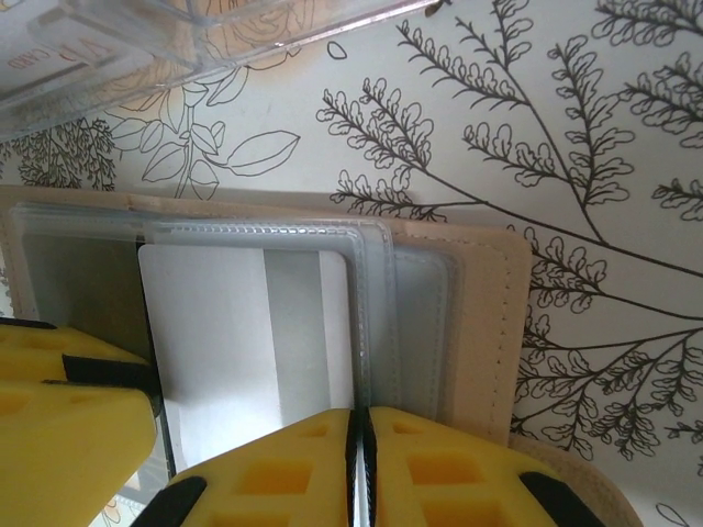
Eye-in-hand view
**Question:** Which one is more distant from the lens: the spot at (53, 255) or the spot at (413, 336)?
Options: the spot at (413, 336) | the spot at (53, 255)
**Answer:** the spot at (53, 255)

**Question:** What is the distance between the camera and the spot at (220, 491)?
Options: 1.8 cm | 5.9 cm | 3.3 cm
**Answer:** 5.9 cm

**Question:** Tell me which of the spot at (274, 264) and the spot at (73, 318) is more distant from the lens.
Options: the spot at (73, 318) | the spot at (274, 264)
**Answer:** the spot at (73, 318)

